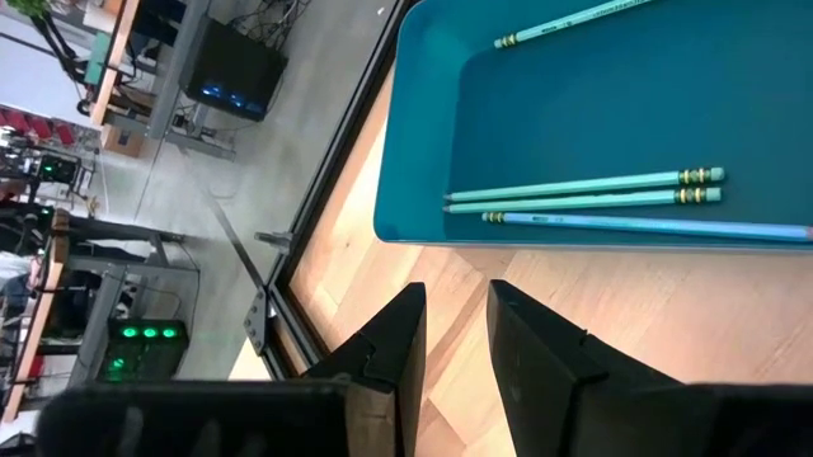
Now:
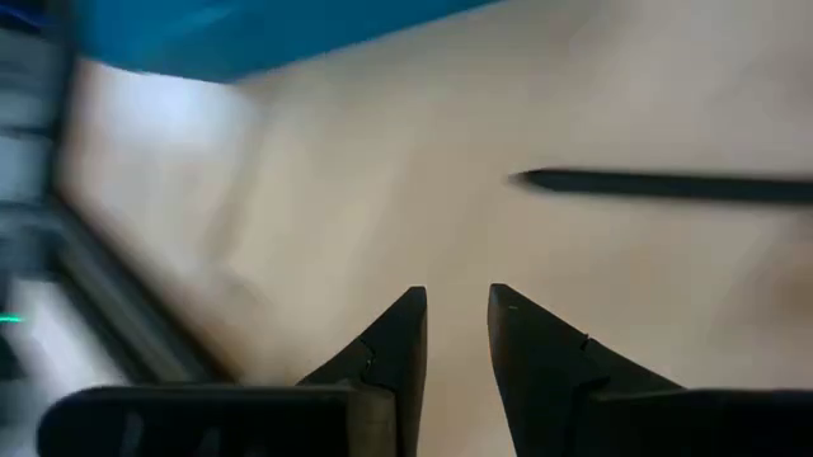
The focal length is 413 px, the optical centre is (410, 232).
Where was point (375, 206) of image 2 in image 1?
hidden
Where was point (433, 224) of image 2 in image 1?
hidden
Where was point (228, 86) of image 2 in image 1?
[449, 250]
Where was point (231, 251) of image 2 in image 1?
[432, 388]
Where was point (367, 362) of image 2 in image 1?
on the gripper
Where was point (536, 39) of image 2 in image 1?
[775, 296]
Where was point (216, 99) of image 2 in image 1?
[437, 257]
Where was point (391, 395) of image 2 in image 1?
on the gripper
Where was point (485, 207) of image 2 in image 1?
hidden
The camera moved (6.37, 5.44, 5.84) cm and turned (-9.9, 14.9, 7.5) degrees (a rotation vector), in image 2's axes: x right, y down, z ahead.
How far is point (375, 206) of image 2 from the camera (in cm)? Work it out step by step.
Same point in image 1: hidden, so can't triangulate
Depth by eye ≈ 21.4 cm
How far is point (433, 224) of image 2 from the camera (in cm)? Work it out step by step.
Same point in image 1: hidden, so can't triangulate
Depth by eye ≈ 19.8 cm
